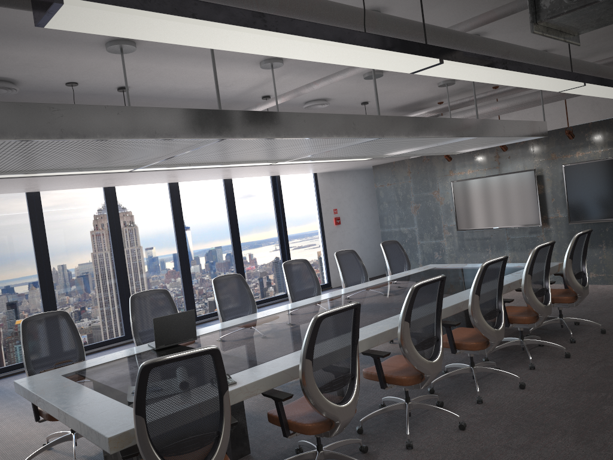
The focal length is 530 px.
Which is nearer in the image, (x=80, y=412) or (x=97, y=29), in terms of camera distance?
(x=97, y=29)

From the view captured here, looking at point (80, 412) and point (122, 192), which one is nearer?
point (80, 412)

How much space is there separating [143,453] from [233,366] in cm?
116

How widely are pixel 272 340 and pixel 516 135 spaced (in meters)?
3.88

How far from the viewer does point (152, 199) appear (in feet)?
29.9

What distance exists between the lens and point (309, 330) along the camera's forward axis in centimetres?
310

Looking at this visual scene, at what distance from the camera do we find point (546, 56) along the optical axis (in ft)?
15.8

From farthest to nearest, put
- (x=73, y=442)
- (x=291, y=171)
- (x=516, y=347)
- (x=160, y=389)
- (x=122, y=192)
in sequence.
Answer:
(x=291, y=171)
(x=122, y=192)
(x=516, y=347)
(x=73, y=442)
(x=160, y=389)

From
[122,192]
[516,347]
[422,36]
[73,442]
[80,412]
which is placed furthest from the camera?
[122,192]

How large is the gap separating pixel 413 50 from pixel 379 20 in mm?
658

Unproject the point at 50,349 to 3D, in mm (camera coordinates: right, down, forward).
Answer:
(-2183, 1019, 4528)

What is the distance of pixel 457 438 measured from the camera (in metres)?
3.79

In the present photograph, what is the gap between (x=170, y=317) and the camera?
451 cm

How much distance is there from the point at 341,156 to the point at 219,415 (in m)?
3.83

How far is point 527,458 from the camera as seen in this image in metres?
3.39

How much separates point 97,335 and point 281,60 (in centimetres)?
539

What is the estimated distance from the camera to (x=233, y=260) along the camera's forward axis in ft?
33.3

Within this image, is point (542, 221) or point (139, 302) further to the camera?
point (542, 221)

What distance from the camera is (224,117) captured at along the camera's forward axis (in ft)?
11.5

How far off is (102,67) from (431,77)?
434 cm

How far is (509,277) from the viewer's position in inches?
228

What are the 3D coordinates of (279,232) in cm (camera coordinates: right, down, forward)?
(-56, 6, 1090)

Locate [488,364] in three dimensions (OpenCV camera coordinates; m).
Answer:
(1.69, 1.25, 4.93)
